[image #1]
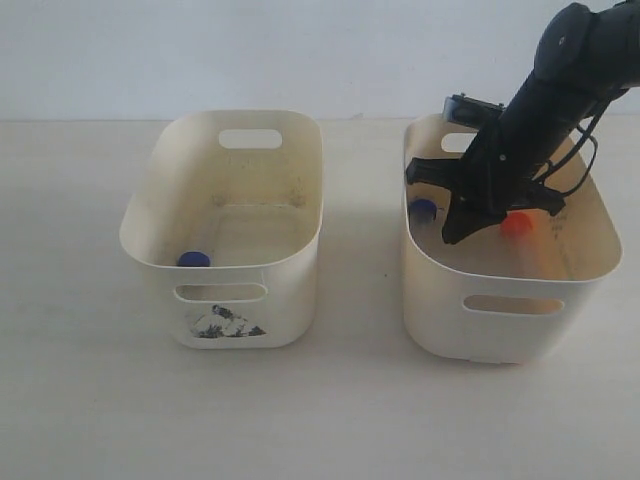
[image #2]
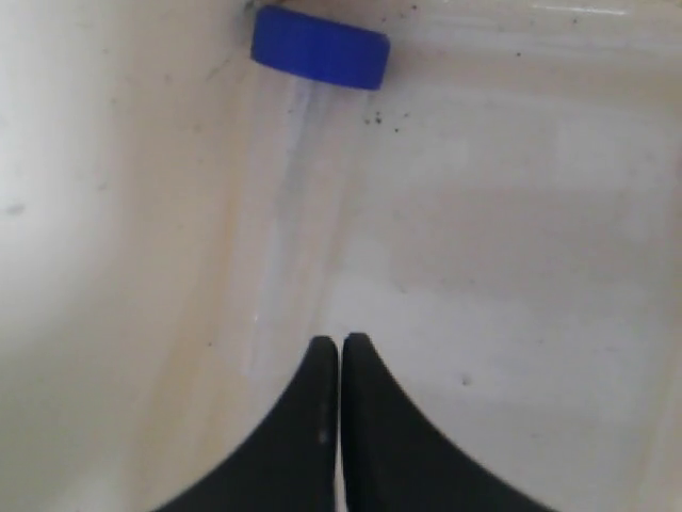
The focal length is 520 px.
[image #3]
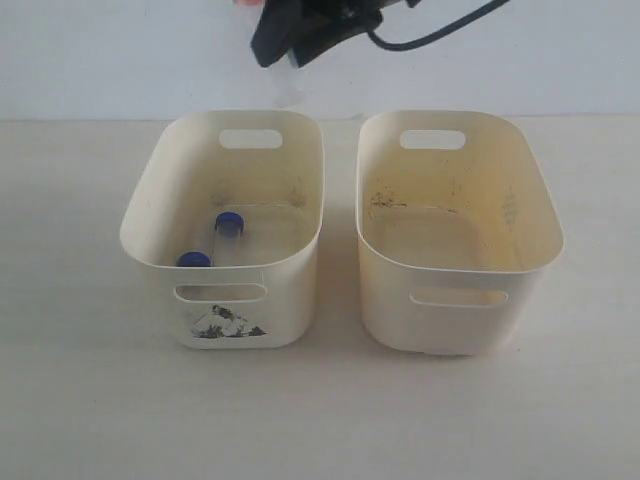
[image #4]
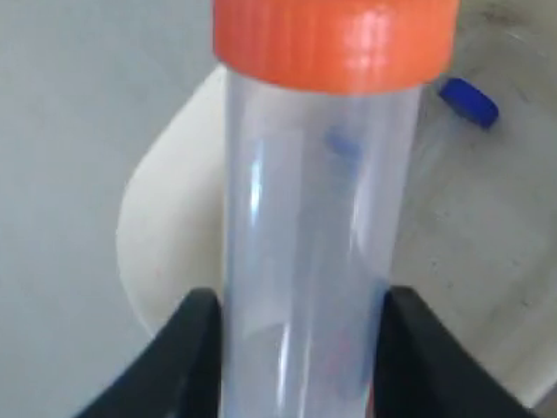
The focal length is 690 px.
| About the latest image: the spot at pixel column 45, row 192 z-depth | 0.515 metres |
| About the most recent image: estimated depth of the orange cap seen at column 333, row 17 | 0.078 metres |
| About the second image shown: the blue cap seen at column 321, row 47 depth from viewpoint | 0.131 metres |
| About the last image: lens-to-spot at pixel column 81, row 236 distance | 0.495 metres |
